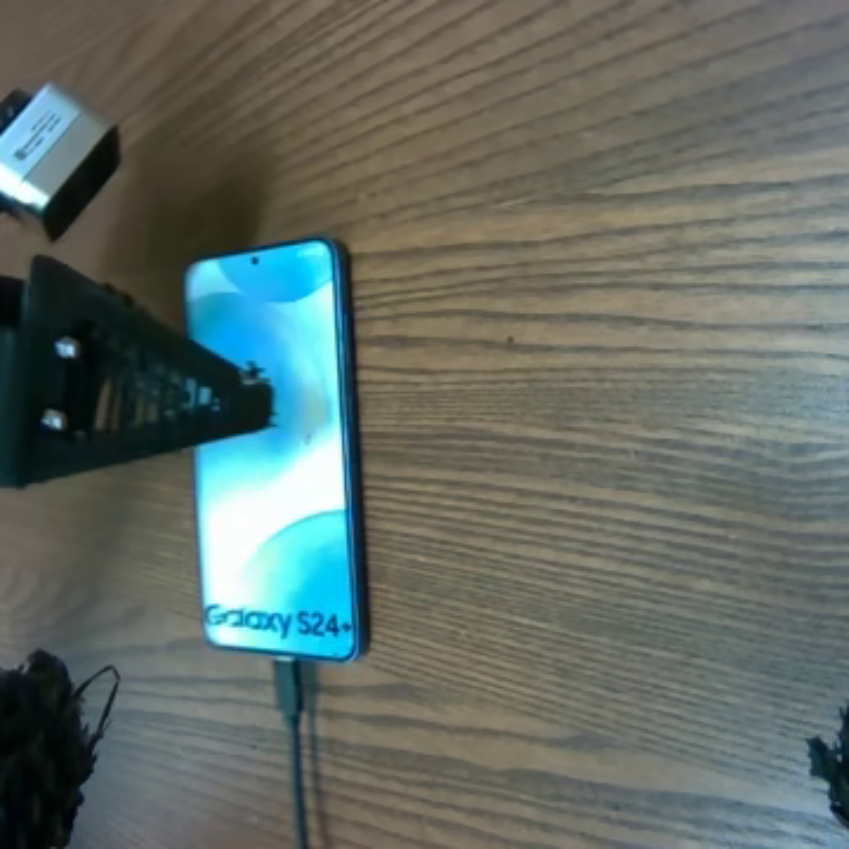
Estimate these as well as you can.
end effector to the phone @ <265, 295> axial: 0.217 meters
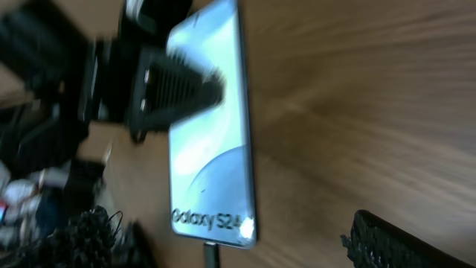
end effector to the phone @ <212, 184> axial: 0.054 meters
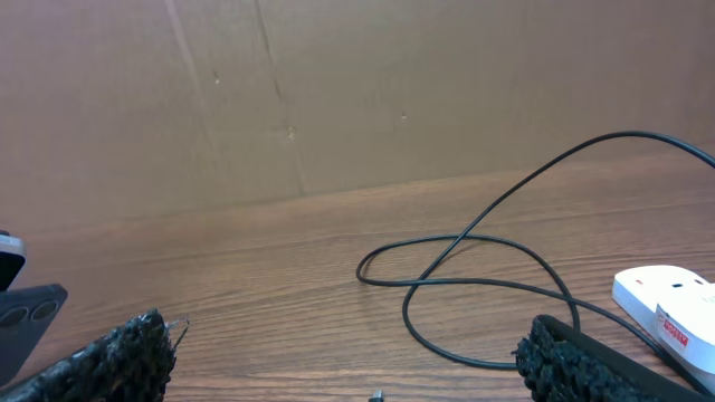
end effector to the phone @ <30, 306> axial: 0.090 meters
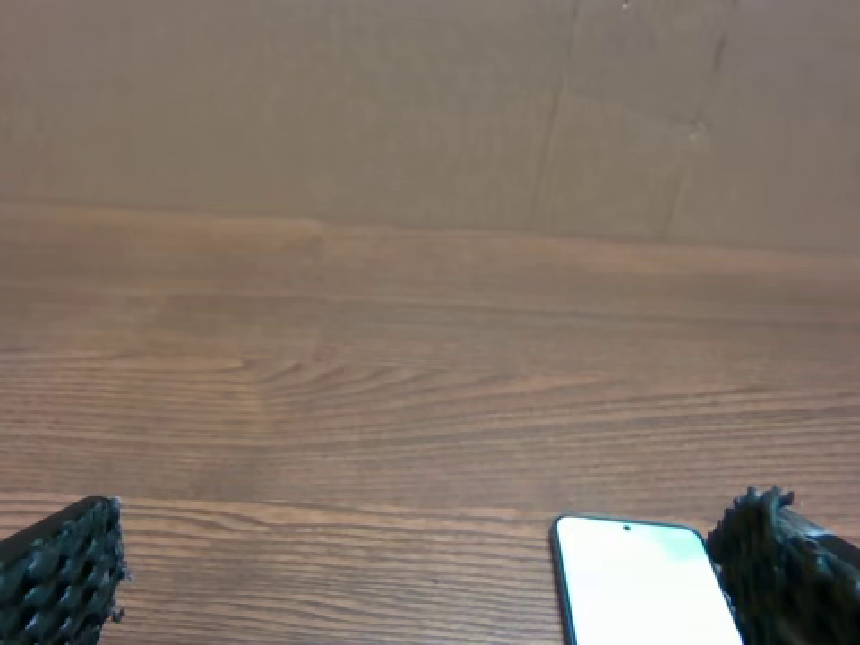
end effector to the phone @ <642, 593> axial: 0.112 meters
